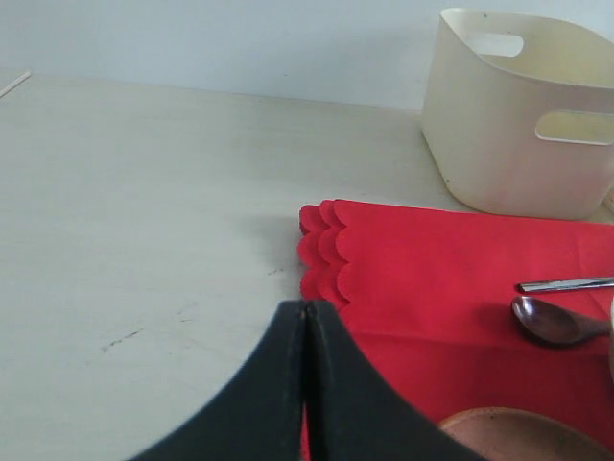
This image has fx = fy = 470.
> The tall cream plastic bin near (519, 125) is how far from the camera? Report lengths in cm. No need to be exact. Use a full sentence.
Measured from the camera, the tall cream plastic bin near (519, 125) is 41 cm away.
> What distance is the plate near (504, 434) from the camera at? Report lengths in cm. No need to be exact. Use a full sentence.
The depth of the plate near (504, 434) is 28 cm.
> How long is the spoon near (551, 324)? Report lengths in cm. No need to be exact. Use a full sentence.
At its longest, the spoon near (551, 324) measures roughly 6 cm.
